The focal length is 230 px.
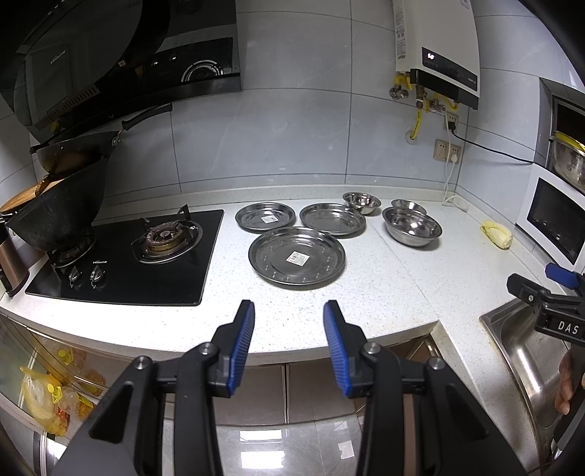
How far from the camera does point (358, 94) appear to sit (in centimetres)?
59.6

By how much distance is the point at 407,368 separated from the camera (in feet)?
0.22

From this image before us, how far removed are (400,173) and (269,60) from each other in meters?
0.63

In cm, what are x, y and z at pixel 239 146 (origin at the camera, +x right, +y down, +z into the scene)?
(-16.3, -32.2, 66.3)

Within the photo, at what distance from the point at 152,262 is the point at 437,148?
1.06 metres

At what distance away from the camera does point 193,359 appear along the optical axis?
69 millimetres

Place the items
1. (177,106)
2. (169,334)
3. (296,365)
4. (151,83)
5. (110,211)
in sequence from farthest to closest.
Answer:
(110,211)
(177,106)
(151,83)
(296,365)
(169,334)

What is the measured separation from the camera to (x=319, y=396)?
0.54 meters

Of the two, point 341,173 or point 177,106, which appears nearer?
point 177,106

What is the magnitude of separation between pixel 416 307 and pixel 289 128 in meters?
0.62

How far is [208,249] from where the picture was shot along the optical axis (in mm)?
517

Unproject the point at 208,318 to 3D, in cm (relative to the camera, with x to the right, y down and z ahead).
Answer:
(-14.0, 12.4, 35.4)

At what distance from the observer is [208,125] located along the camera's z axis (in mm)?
606

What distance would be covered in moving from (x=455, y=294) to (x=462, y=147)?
75.8 cm

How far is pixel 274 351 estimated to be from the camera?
309 millimetres

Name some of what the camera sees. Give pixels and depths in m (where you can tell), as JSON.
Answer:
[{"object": "black gas hob", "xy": [124, 264], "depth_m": 0.457}, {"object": "dark wok", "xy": [58, 216]}, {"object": "labelled plate", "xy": [265, 217], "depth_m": 0.664}, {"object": "big bowl", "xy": [411, 226], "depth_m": 0.593}, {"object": "small bowl", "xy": [362, 202], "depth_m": 0.720}, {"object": "speckled white countertop", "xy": [366, 293], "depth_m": 0.405}]

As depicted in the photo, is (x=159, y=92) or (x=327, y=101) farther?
(x=327, y=101)

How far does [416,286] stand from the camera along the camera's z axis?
0.42m
